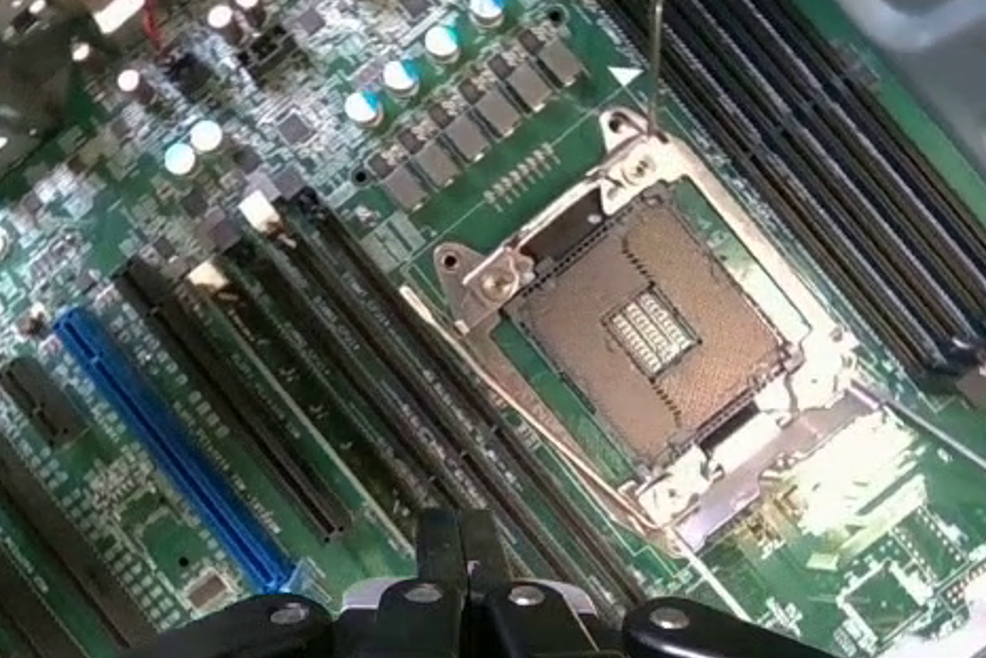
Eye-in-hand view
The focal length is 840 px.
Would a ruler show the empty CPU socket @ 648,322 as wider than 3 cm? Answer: Yes
